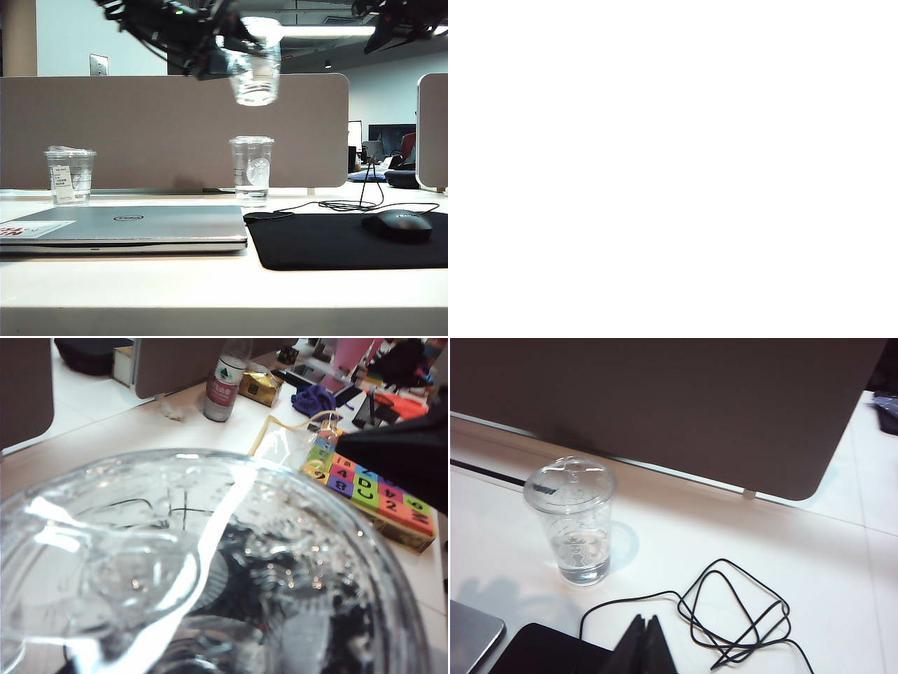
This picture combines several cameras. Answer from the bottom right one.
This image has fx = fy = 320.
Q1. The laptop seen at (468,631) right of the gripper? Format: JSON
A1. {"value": false}

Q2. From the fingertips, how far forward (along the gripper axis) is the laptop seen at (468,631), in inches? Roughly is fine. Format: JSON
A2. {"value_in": 6}

